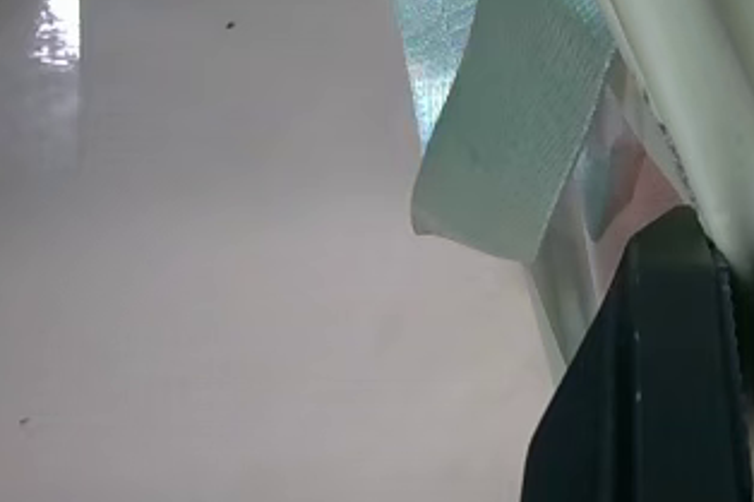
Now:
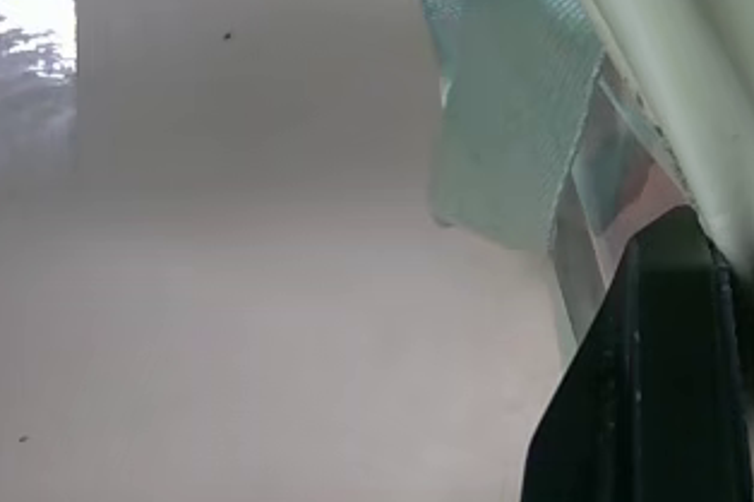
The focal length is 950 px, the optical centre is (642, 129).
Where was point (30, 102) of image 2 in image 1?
[34, 87]
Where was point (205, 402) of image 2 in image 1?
[204, 390]
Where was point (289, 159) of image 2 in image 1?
[289, 151]
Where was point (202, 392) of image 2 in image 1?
[201, 381]
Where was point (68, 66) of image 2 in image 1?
[72, 52]
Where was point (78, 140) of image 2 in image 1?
[80, 129]
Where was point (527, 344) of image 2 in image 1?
[523, 338]
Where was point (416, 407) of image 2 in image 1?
[413, 398]
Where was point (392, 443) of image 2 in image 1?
[389, 433]
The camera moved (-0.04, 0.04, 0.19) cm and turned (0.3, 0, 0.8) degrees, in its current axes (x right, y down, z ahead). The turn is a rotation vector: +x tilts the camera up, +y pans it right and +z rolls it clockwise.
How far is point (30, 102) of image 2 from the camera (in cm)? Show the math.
Match in image 1: (34, 87)
Lens distortion: too large to triangulate
Estimated depth ≈ 26.1 cm
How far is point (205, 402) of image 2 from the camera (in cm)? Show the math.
Match in image 1: (204, 390)
Lens distortion: small
Corrected for the turn = (204, 390) rotated by (-0.3, 0, -0.8) degrees = (207, 401)
Disparity in x = 207 - 205 = 2 px, too small to triangulate
Estimated depth ≈ 21.8 cm
